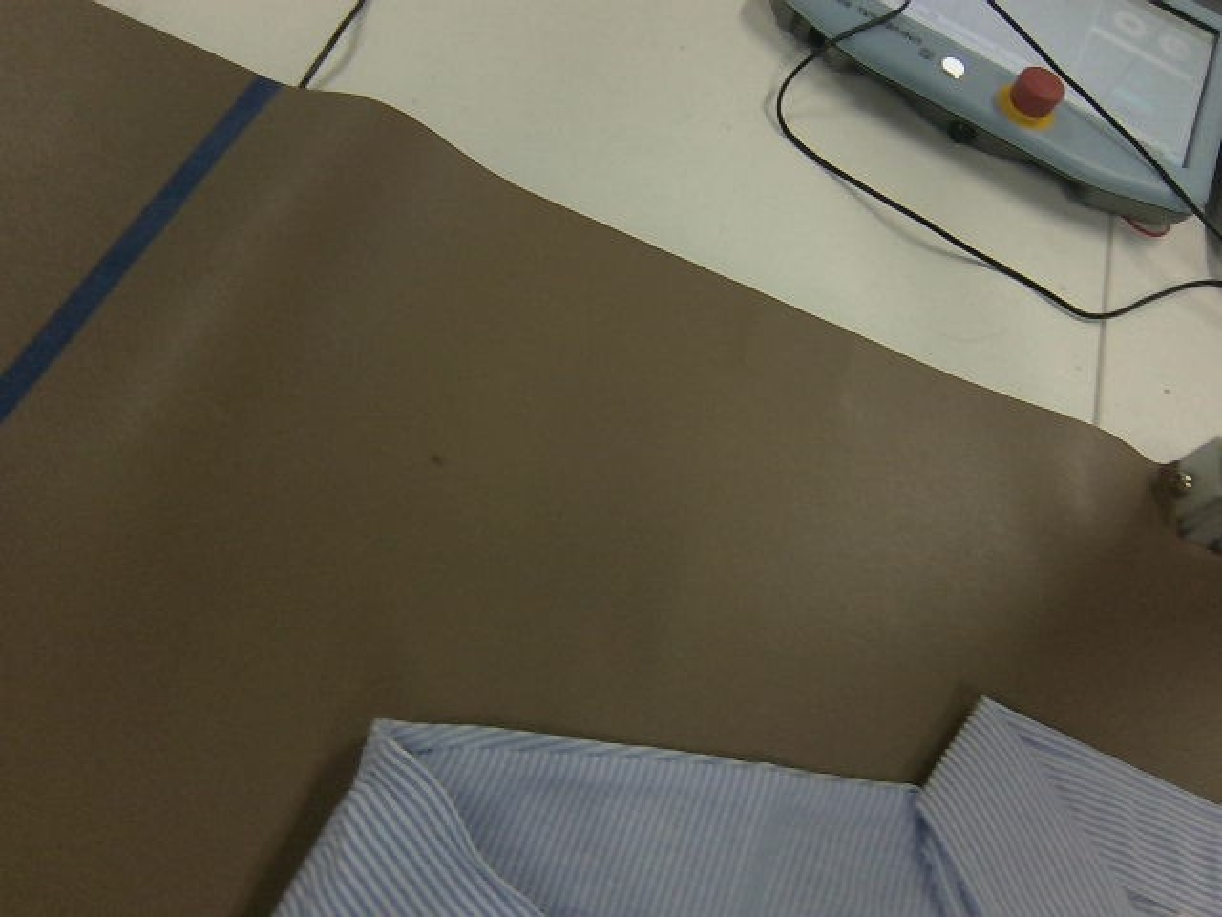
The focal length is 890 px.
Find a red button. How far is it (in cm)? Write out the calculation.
Location: (1037, 90)
Edges: (1020, 110), (1052, 72)
Apparent size = √((1052 − 1020)² + (110 − 72)²) = 50 px
Real size ≈ 3.0 cm
Distance from the camera = focal length × real size / apparent size = 890 × 3.0 / 50 = 53.4 cm
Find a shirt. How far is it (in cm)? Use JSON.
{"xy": [461, 820], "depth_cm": 23.2}
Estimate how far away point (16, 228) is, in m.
0.28
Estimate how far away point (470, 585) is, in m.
0.26
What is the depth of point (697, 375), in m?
0.31
